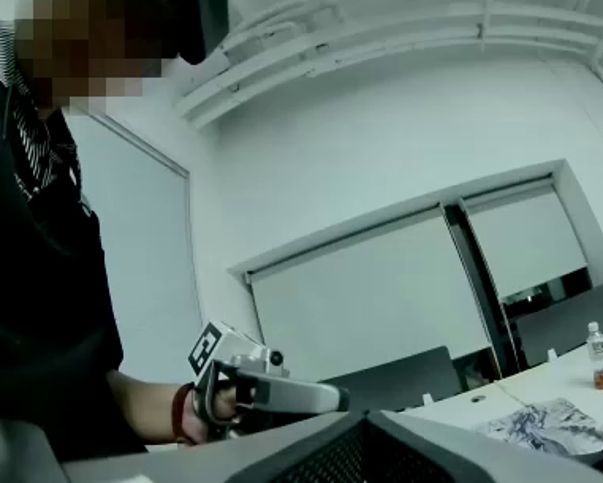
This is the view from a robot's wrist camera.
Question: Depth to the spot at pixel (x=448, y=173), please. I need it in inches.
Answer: 45.2 inches.

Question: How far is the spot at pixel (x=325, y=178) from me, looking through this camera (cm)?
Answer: 143.4 centimetres.

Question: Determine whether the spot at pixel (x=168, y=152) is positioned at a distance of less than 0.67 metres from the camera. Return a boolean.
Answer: False

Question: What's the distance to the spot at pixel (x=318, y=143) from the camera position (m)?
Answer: 1.550 metres.

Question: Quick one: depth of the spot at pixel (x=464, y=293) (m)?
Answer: 1.046 metres.

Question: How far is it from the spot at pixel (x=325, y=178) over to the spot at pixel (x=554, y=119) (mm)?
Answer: 1580 millimetres.

